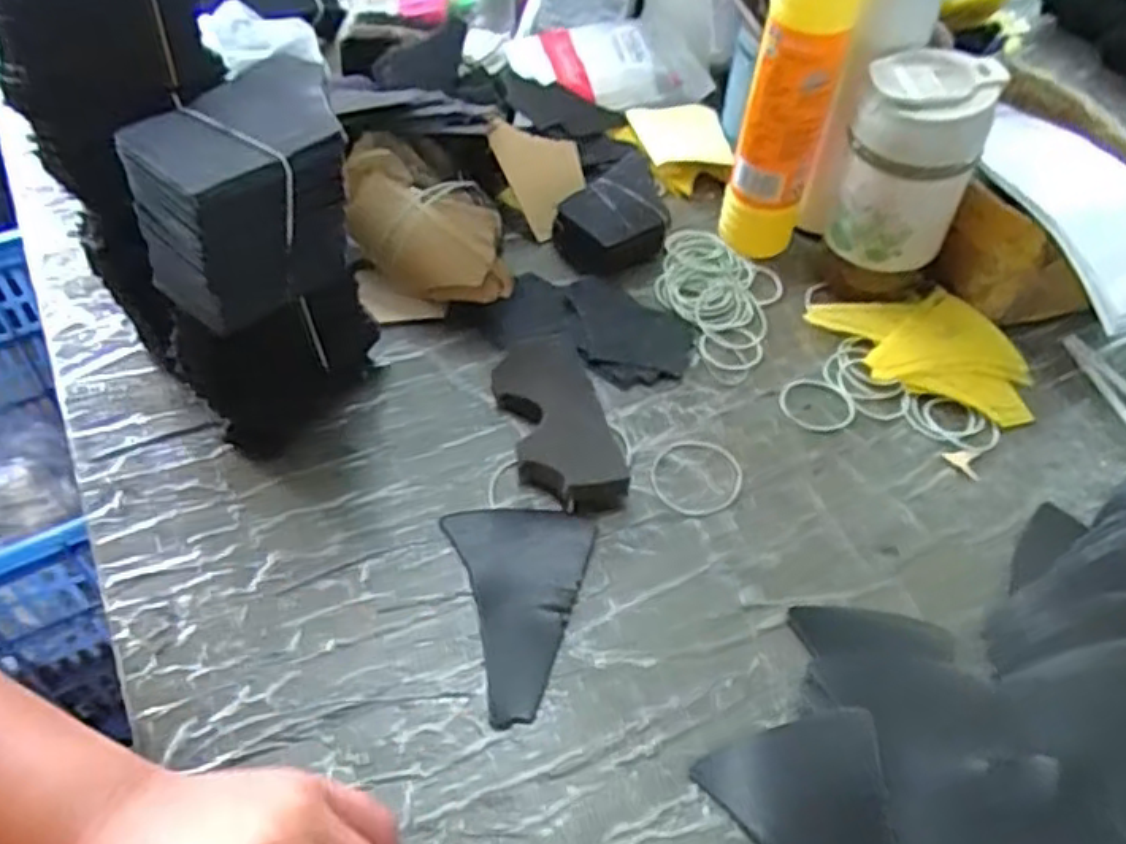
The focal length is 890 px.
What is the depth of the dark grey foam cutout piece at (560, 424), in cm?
54.1
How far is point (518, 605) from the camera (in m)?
0.47
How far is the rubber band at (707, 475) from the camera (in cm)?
53.6
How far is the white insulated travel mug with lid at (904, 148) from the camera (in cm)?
58.1
